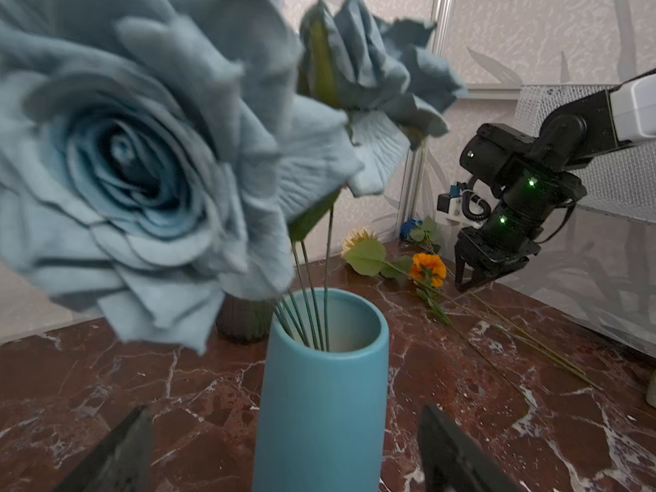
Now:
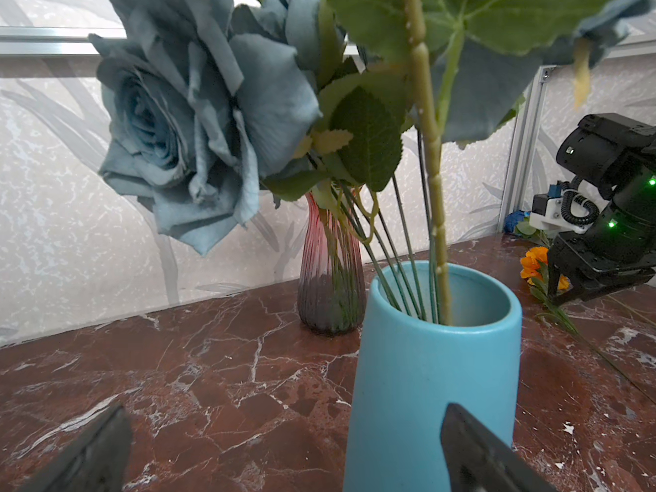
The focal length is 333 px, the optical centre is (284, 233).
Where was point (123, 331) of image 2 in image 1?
[16, 354]
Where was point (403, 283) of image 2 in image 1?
[295, 313]
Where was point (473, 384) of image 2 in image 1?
[350, 399]
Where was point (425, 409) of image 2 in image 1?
[313, 423]
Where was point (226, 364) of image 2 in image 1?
[139, 381]
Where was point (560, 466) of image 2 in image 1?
hidden
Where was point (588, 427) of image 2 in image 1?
[452, 406]
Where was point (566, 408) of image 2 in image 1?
[437, 392]
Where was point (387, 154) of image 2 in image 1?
moved
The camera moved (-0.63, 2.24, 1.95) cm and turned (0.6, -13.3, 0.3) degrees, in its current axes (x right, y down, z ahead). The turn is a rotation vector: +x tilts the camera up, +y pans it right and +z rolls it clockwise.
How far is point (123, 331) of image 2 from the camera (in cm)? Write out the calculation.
Match in image 1: (16, 354)
Lens distortion: small, but non-square pixels can throw off triangulation
Depth by eye ≈ 51.8 cm
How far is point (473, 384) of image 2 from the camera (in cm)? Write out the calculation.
Match in image 1: (350, 399)
Lens distortion: small, but non-square pixels can throw off triangulation
Depth by eye ≈ 14.1 cm
